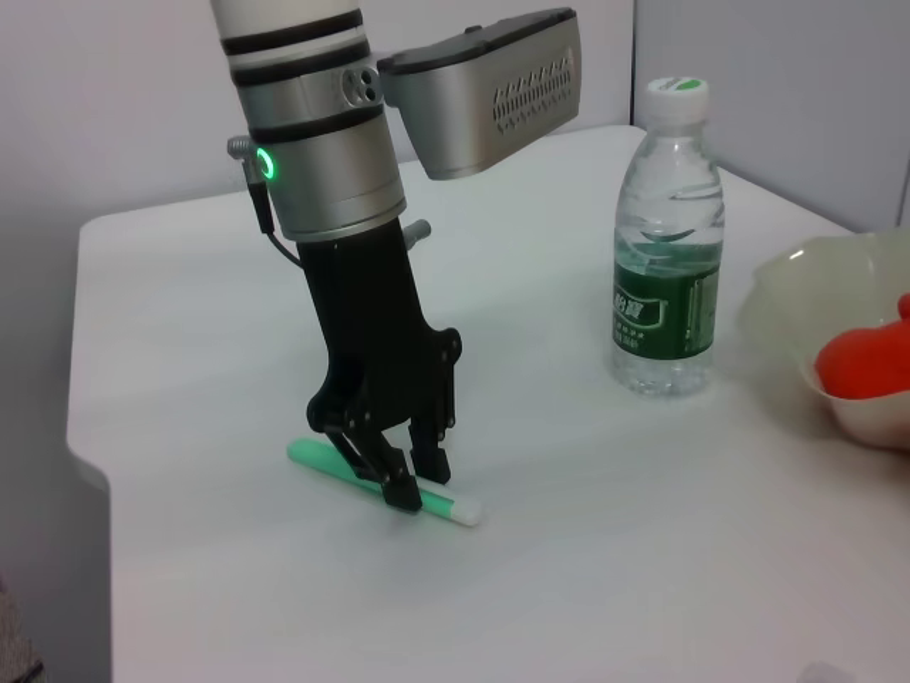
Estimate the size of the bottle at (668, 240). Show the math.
True size ≈ 17.9 cm
Opposite edges: (656, 394), (682, 79)
Apparent size = √((682 − 656)² + (394 − 79)²) = 316 px
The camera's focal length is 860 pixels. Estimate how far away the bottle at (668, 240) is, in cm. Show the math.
Distance from the camera = focal length × true size / apparent size = 860 × 17.9 / 316 = 48.7 cm
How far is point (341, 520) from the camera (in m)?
0.439
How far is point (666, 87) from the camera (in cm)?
44.3
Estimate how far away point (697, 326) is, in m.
0.489
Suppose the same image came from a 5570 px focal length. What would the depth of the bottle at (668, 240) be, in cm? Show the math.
Distance from the camera = focal length × true size / apparent size = 5570 × 17.9 / 316 = 315.5 cm
